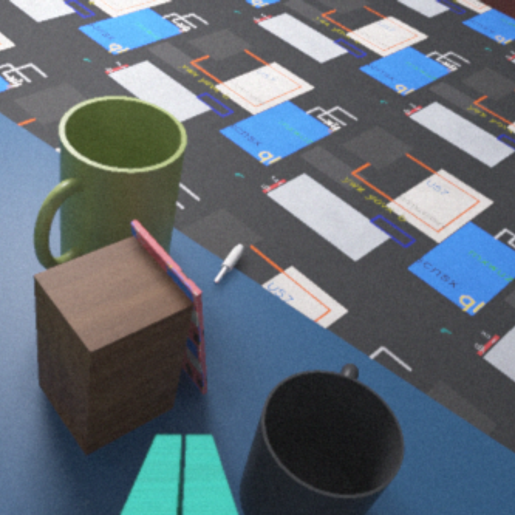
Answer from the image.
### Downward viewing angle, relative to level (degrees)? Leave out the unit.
43

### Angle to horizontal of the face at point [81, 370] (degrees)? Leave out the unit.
90

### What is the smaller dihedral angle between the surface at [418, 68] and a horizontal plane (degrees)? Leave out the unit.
0

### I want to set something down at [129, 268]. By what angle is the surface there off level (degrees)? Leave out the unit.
0

